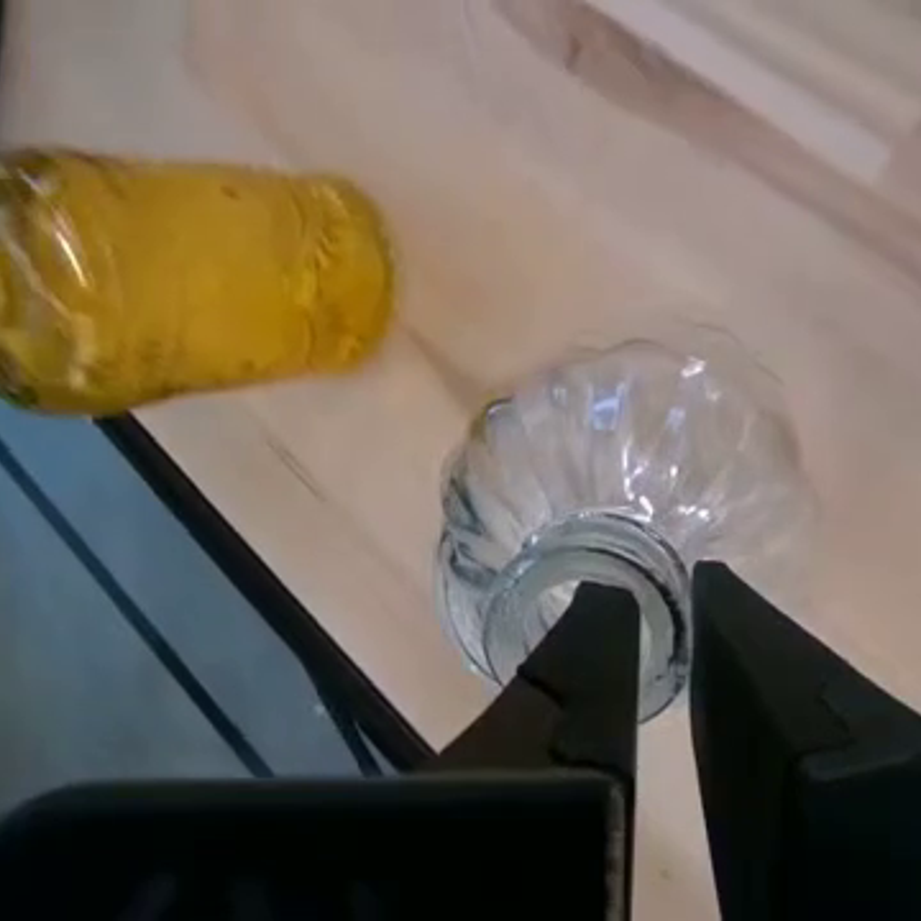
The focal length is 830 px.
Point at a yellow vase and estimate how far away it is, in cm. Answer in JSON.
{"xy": [129, 282], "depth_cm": 19.4}
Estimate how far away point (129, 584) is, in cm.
204.8
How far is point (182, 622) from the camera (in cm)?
195.6
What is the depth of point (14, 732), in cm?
261.6
